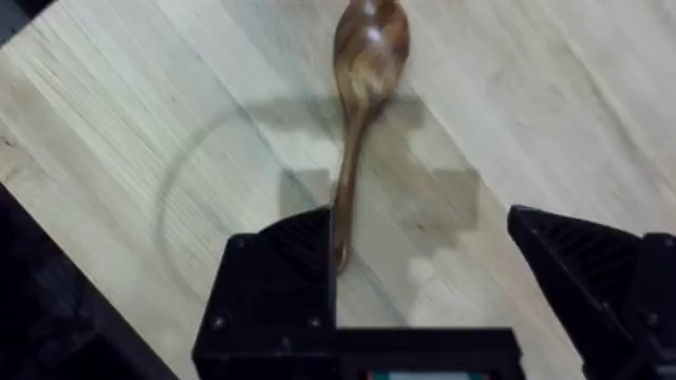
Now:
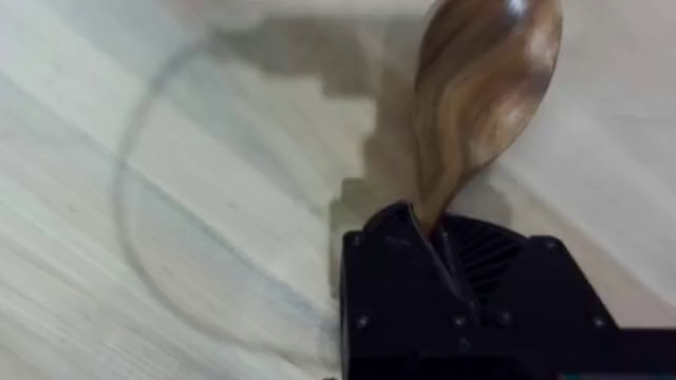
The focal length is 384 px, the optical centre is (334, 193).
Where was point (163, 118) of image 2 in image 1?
[252, 57]
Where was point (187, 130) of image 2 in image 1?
[265, 68]
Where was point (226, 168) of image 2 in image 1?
[282, 98]
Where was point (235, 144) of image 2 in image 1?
[292, 84]
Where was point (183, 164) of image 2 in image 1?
[256, 88]
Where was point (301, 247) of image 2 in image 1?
[316, 160]
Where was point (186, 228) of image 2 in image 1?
[245, 130]
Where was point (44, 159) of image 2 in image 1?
[166, 63]
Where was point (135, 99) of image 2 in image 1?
[238, 41]
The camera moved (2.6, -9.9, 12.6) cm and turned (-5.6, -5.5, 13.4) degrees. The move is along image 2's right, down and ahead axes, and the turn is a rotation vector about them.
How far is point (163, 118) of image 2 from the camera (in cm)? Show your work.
In image 1: (252, 57)
Lens distortion: small
With the camera's turn undone = (252, 57) rotated by (5.6, 5.5, -13.4) degrees = (253, 36)
Disparity in x = 253 - 163 = 90 px
Pixels from centre = 253 - 334 = -81 px
Depth = (focal length · move right - pixels from centre · move ahead) / disparity = (384 · 2.6 - (-81) · 12.6) / 90 = (998.4 - (-1020.6)) / 90 = 2019 / 90 = 22.4 cm
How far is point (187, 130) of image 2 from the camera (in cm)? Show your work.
In image 1: (265, 68)
Lens distortion: small
With the camera's turn undone = (265, 68) rotated by (5.6, 5.5, -13.4) degrees = (269, 44)
Disparity in y = 44 - 130 = -86 px
Pixels from centre = 44 - 193 = -149 px
Depth = (focal length · move down - pixels from centre · move ahead) / disparity = (384 · (-9.9) - (-149) · 12.6) / (-86) = (-3801.6 - (-1877.4)) / (-86) = -1924.2 / (-86) = 22.4 cm
